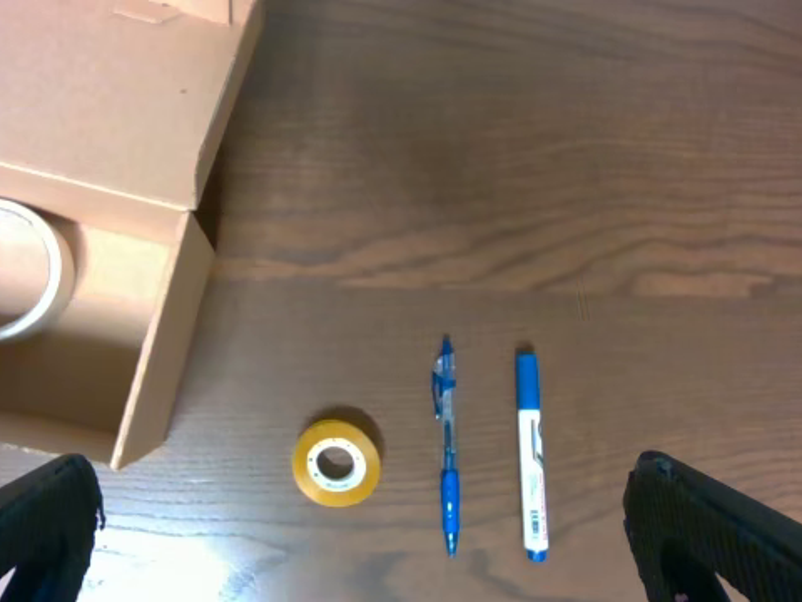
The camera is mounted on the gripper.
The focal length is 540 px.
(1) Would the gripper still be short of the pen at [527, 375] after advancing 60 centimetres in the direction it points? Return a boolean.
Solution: false
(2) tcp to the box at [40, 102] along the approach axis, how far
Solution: About 22.9 centimetres.
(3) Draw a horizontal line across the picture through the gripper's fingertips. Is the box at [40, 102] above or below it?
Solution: The box at [40, 102] appears above the gripper's fingertips in the picture.
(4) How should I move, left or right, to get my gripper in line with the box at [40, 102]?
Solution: Looks like left.
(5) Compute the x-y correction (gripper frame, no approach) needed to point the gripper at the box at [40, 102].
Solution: You'd move 17.0 centimetres left and 4.7 centimetres up.
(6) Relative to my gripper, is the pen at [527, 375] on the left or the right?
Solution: Right, that's it.
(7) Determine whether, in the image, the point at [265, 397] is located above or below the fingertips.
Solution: In the image, the point at [265, 397] is above the fingertips.
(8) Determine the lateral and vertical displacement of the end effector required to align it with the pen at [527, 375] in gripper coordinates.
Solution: Move the gripper 11.6 centimetres right and 13.5 centimetres down.
